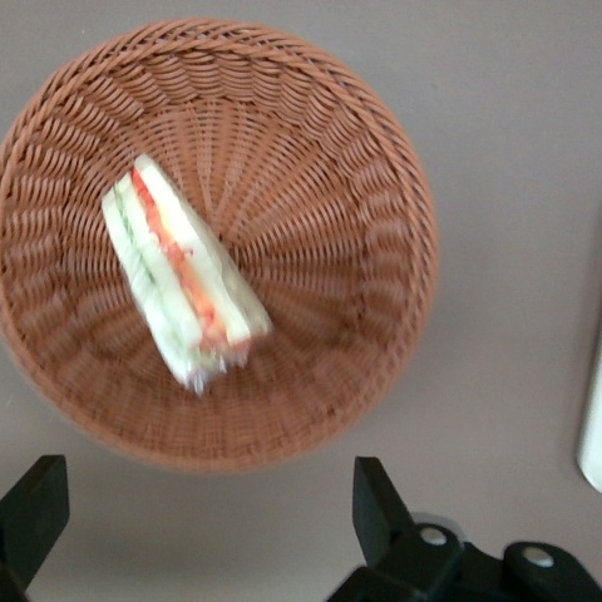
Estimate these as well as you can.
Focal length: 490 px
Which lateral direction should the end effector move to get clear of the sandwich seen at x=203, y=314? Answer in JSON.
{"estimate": "right"}

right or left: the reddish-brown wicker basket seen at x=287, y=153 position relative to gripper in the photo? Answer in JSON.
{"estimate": "right"}

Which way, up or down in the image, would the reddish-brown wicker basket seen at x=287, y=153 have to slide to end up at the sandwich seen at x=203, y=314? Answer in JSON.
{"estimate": "down"}

